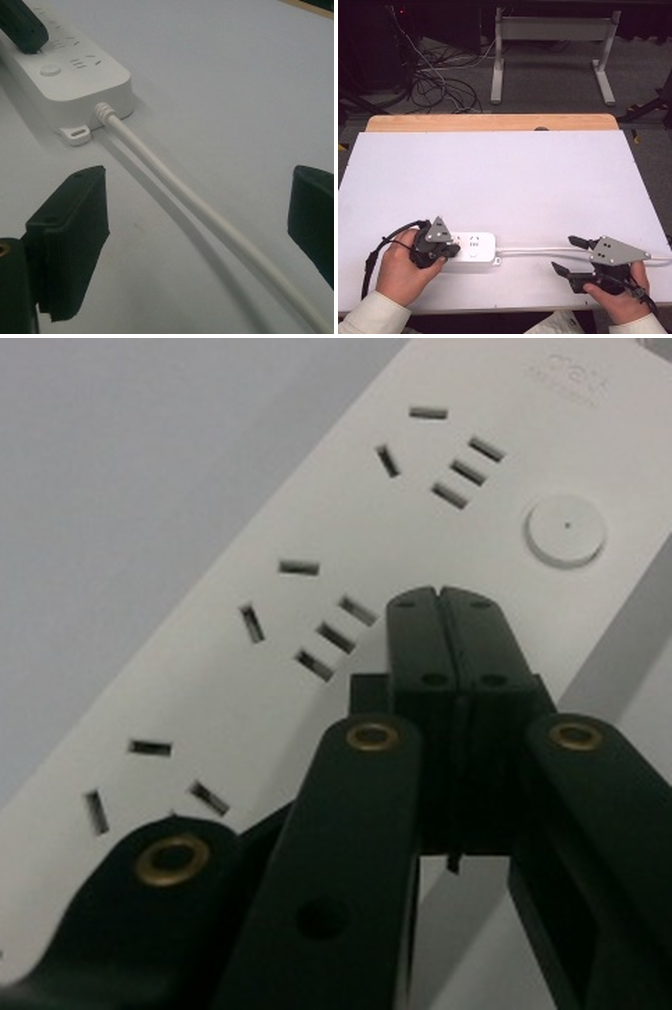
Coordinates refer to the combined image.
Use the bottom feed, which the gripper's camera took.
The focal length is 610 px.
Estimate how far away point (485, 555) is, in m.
0.12
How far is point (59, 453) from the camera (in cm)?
16.1
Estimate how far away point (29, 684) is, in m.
0.14
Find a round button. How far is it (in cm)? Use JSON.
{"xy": [564, 535], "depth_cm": 11.4}
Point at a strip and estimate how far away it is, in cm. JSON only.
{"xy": [365, 602], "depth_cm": 11.4}
